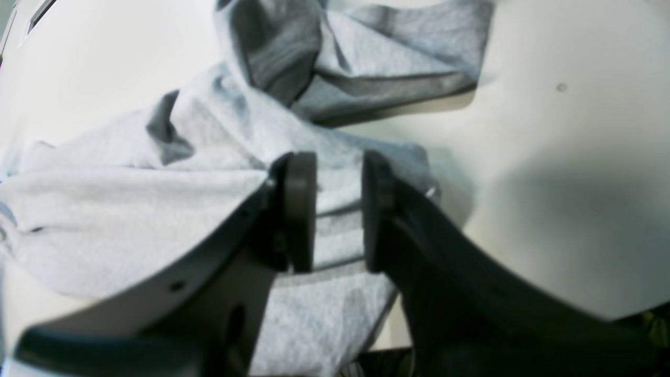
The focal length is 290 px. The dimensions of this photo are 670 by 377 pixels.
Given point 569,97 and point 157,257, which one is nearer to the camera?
point 569,97

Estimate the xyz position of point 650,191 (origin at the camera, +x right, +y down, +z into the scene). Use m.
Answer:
(0.175, 0.001, 0.157)

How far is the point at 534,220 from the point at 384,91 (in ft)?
0.44

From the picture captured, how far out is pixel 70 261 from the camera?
0.31 meters

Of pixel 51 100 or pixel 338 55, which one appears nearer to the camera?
pixel 338 55

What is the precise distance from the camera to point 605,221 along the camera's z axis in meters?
0.16

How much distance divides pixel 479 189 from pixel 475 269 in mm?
145

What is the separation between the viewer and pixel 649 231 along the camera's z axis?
6.12 inches

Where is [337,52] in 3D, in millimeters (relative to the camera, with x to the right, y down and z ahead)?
(1, -115, 241)

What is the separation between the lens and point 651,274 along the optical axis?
15.3cm

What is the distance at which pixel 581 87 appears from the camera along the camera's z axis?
0.17 metres

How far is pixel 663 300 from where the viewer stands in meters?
0.15

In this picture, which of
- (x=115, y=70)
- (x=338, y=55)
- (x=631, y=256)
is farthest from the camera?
(x=115, y=70)

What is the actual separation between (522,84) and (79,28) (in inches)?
22.01

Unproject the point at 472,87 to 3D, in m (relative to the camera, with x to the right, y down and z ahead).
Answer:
(0.094, -0.070, 0.197)

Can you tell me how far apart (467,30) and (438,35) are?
2.0cm

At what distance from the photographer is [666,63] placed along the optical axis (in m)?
0.16

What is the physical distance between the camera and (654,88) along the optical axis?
0.526 feet

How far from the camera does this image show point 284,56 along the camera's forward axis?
9.59 inches

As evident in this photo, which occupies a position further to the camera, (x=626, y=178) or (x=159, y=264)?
(x=159, y=264)

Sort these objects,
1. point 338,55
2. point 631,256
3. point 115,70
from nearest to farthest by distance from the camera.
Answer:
point 631,256 < point 338,55 < point 115,70

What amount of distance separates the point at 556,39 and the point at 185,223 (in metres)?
0.31

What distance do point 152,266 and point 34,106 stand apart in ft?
1.29
